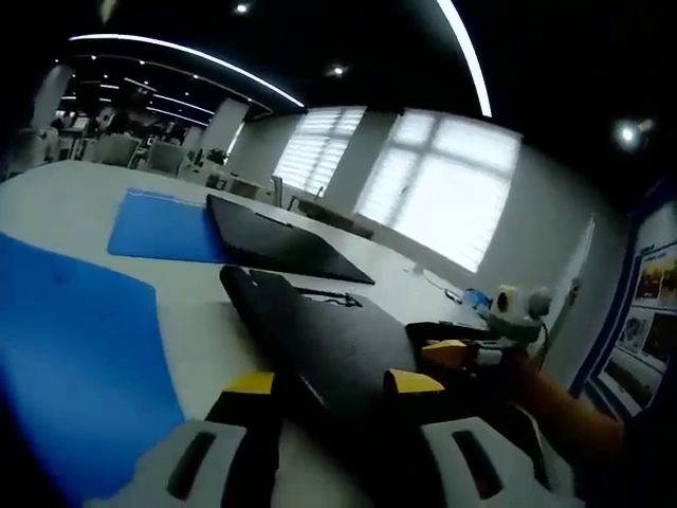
Please report the distance between the lens and the spot at <444, 223>.
(A) 22 feet
(B) 40 feet
(C) 7 feet
(D) 13 feet
Answer:
(C)
Not the pixel distance, the real one: how far is the spot at <305, 92> from the spot at <213, 156>?
(A) 15 feet
(B) 7 feet
Answer:
(B)
Along the viewing direction, how far away is the spot at <451, 279>?
(A) 13 feet
(B) 53 feet
(C) 7 feet
(D) 27 feet
Answer:
(C)
What's the distance between the spot at <382, 119> and the spot at <501, 293>?
(A) 25 feet
(B) 37 feet
(C) 16 feet
(D) 11 feet
Answer:
(D)
I want to know how far the spot at <305, 92> is from the camera.
(A) 11 feet
(B) 5 feet
(C) 1 foot
(D) 3 feet
Answer:
(A)
please estimate depth for the spot at <382, 119>
(A) 18 feet
(B) 4 feet
(C) 9 feet
(D) 35 feet
Answer:
(C)
What is the depth value of the spot at <213, 156>?
(A) 6 feet
(B) 14 feet
(C) 9 feet
(D) 22 feet
Answer:
(C)
